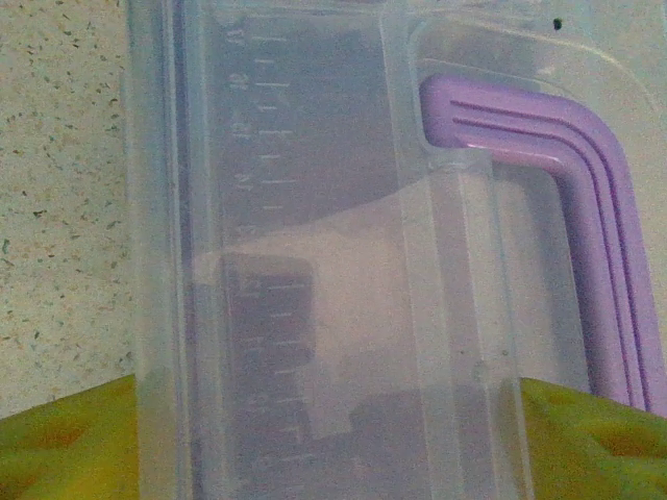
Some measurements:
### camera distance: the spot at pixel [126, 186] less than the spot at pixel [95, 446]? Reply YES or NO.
NO

